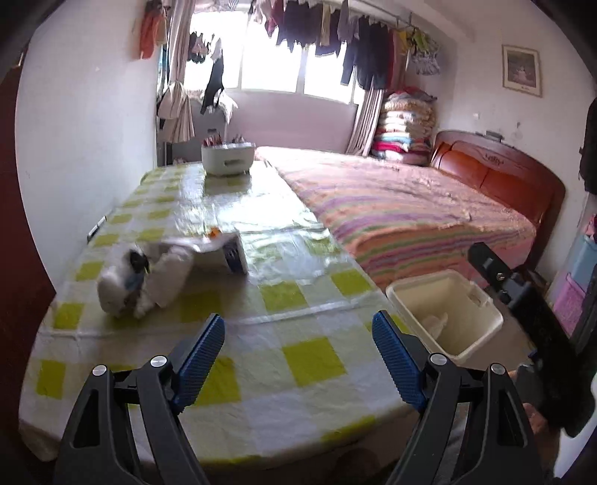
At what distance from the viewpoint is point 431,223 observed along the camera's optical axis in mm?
626

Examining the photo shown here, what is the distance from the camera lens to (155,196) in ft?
1.928

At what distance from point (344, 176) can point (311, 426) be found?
96.0 cm

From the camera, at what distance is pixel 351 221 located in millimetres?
559

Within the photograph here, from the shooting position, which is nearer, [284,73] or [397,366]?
[397,366]

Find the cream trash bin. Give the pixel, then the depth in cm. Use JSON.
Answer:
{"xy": [481, 309], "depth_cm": 33.5}

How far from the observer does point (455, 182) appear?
68.14 inches

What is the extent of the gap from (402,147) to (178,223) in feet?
8.681

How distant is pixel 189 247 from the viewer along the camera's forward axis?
28.5 cm

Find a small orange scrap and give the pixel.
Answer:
(213, 232)

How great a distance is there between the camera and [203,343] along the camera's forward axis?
8.7 centimetres

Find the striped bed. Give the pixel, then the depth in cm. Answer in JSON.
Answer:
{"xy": [410, 208], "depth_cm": 70.7}

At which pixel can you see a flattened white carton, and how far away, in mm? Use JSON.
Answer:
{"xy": [224, 251], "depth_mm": 288}

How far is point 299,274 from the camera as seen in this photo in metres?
0.356

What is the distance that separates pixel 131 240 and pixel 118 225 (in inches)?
3.97

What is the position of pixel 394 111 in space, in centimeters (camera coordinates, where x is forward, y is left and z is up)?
(229.8, -121.7, 179.3)

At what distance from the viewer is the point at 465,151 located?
5.876 feet

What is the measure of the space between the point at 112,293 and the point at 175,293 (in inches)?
3.40

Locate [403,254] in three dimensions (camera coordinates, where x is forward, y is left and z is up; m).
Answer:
(0.554, -0.274, -0.004)

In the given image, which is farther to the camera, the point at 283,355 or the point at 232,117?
the point at 232,117

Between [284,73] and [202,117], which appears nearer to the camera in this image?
[202,117]

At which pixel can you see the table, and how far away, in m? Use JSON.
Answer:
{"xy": [309, 358], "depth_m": 0.230}
